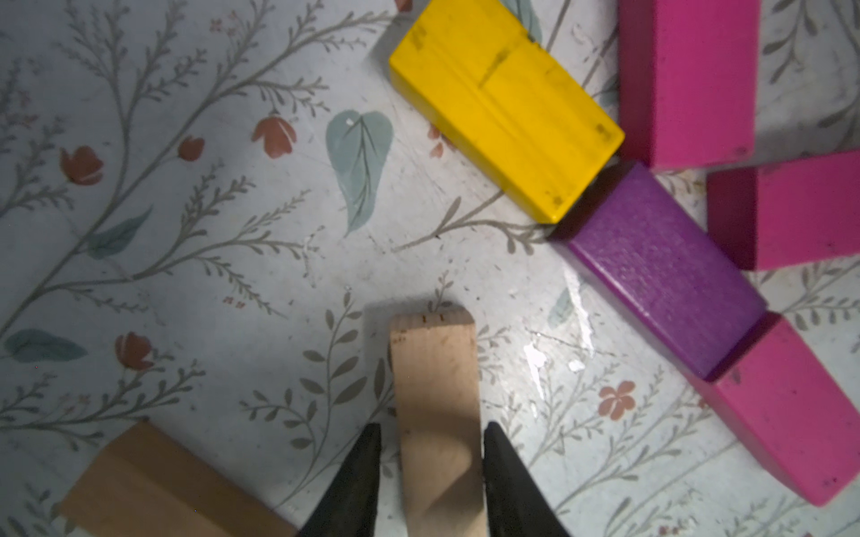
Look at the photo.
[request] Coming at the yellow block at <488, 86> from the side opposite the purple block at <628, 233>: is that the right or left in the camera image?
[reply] Left
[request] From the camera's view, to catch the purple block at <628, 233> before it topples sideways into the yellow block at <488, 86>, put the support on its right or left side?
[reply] Left
